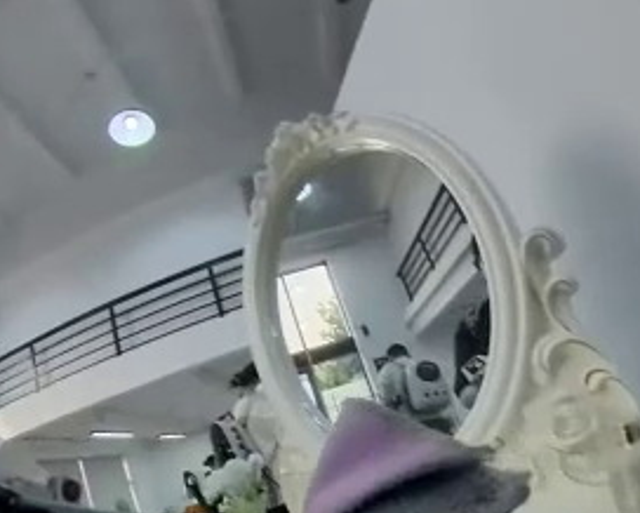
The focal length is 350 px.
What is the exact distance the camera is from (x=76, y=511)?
0.461ft

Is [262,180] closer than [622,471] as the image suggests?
No

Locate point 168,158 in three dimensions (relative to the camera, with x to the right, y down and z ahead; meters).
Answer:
(-2.058, -1.425, 4.963)

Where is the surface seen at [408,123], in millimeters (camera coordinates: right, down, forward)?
(130, -207, 557)

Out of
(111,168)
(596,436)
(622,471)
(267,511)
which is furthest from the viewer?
(111,168)

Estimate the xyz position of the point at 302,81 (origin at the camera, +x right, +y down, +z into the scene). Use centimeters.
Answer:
(-24.7, -245.9, 510.8)

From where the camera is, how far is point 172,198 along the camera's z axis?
5.075m

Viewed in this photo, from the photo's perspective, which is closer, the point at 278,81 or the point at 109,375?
the point at 109,375

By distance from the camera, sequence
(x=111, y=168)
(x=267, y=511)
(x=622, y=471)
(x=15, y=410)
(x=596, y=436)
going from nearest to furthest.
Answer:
(x=622, y=471) → (x=596, y=436) → (x=267, y=511) → (x=15, y=410) → (x=111, y=168)

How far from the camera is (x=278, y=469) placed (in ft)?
2.174

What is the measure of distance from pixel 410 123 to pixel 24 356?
5.725 meters

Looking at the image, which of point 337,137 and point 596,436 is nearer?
point 596,436

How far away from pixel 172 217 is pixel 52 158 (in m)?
1.877

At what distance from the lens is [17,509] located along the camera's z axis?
13.6 centimetres

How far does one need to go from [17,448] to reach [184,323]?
3.026 metres

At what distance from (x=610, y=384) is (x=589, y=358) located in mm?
38

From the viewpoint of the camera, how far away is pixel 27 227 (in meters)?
4.678

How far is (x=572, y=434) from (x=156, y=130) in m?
5.481

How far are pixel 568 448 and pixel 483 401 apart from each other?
0.122 meters

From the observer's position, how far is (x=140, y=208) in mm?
5014

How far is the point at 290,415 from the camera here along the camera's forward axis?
63.4 cm

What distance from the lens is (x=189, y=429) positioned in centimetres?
495.1

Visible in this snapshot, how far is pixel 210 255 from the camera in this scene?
15.271 feet
